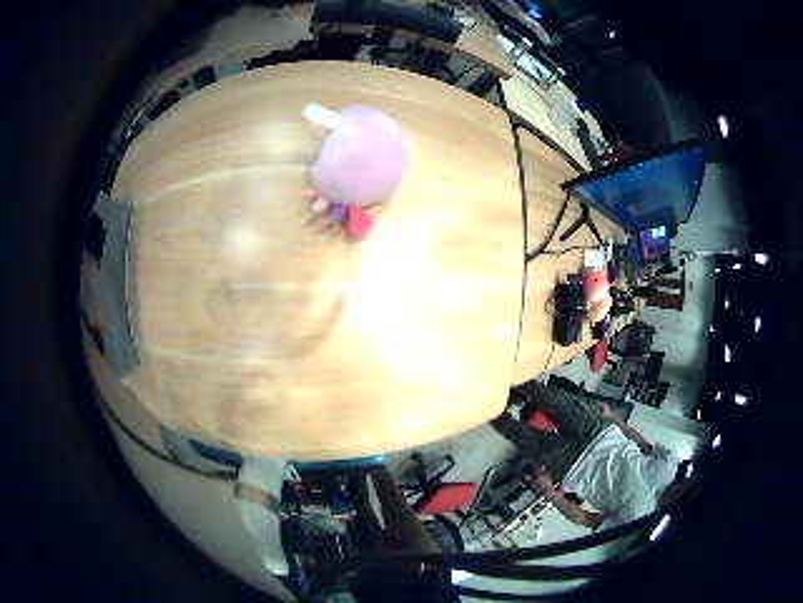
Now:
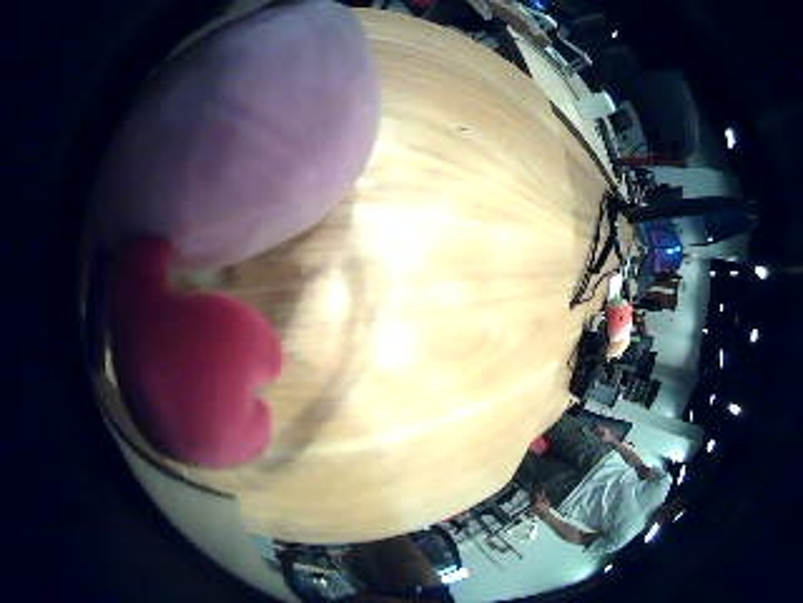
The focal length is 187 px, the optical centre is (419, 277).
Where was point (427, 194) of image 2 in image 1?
[431, 172]
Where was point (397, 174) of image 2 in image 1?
[420, 165]
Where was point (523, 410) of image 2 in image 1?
[497, 307]
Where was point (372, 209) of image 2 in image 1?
[411, 176]
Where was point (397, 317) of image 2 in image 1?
[420, 215]
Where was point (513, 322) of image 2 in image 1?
[476, 234]
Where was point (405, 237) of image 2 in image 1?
[423, 187]
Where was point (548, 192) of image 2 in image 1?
[498, 174]
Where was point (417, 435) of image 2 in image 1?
[427, 285]
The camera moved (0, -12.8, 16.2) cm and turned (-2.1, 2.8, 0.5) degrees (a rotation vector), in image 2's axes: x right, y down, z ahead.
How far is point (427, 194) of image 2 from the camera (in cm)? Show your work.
Match in image 1: (431, 172)
Lens distortion: too large to triangulate
Estimated depth: about 11.2 cm
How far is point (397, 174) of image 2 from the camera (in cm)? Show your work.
Match in image 1: (420, 165)
Lens distortion: too large to triangulate
Estimated depth: about 10.3 cm
